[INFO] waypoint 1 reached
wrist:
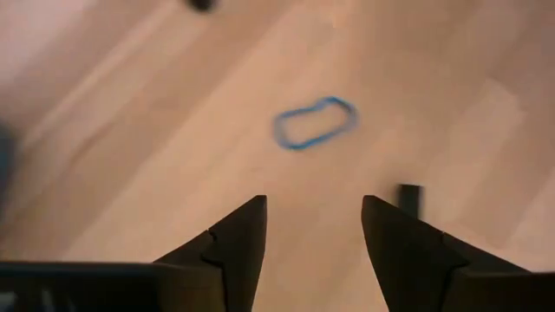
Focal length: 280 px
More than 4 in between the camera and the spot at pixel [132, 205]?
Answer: yep
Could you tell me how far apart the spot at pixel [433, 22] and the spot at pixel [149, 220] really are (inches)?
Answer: 13 in
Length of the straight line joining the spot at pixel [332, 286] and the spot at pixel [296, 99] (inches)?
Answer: 6 in
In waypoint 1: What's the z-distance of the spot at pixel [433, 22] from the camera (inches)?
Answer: 11 in
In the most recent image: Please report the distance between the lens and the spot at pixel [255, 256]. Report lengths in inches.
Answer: 3 in
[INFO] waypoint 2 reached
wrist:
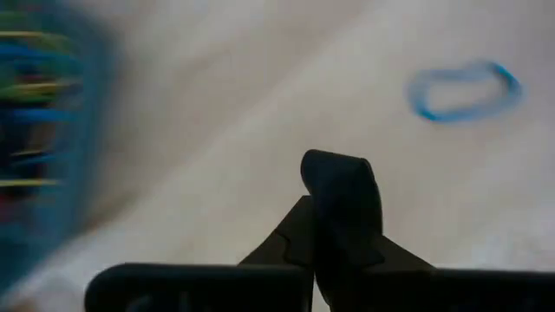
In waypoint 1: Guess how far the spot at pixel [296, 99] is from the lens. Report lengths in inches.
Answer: 10 in
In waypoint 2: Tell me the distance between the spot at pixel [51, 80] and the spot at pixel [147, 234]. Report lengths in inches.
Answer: 5 in
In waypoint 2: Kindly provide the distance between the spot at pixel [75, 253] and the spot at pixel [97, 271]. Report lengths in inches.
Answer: 1 in
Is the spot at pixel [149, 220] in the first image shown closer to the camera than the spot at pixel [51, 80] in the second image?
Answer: nope
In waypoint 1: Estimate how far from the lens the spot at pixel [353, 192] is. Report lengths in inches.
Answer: 9 in
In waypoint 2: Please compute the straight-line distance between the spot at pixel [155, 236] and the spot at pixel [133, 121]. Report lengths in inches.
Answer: 4 in
